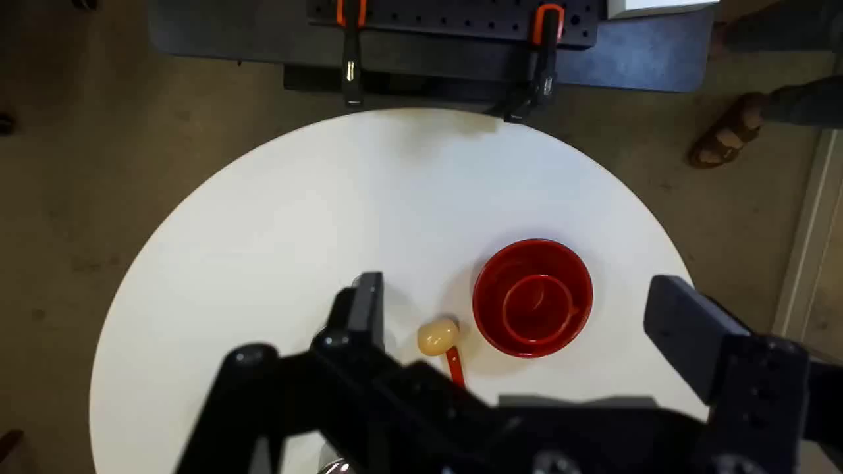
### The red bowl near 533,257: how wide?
Something like 15.0 cm.

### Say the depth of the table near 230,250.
Around 64.4 cm.

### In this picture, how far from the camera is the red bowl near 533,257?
That's 63.8 cm.

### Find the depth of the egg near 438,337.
That's 64.7 cm.

